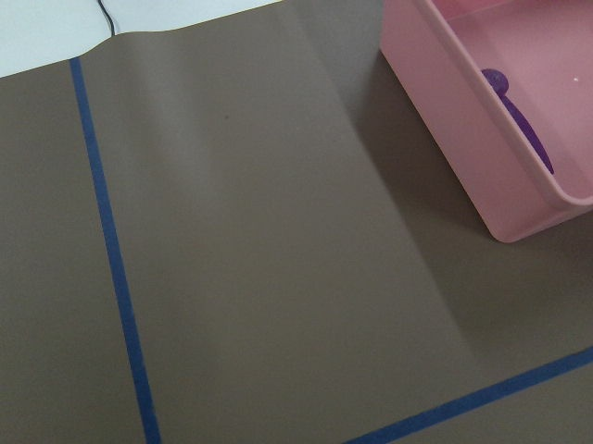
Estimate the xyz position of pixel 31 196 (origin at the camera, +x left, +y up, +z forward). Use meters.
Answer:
(0.224, 0.024, 0.364)

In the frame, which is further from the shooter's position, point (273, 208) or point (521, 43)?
point (521, 43)

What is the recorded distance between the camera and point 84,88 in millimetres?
403

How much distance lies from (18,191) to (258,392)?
10.40 inches

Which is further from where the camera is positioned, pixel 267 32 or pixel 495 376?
pixel 267 32

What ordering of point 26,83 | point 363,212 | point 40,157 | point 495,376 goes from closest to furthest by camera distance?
point 495,376 < point 363,212 < point 40,157 < point 26,83

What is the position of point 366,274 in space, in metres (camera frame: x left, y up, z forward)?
(-0.054, -0.039, 0.335)

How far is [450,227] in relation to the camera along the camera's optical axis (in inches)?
13.67

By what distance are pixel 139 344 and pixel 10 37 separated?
491 mm

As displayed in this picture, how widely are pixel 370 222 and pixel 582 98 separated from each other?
0.751 ft

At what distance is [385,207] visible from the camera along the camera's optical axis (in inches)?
13.95

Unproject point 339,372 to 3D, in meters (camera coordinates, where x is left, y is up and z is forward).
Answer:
(-0.031, -0.106, 0.310)

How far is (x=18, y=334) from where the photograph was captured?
0.323 metres

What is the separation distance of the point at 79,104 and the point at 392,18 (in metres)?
0.289

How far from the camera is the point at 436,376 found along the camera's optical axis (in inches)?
12.11

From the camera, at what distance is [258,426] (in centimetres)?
29.8

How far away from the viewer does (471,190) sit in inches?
13.50

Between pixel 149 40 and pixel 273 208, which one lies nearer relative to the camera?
pixel 273 208

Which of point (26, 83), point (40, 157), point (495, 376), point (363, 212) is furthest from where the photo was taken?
point (26, 83)

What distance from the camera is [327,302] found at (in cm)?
32.8

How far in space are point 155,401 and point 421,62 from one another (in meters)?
0.324

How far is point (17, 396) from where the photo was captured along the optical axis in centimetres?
30.7

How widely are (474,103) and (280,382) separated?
235mm
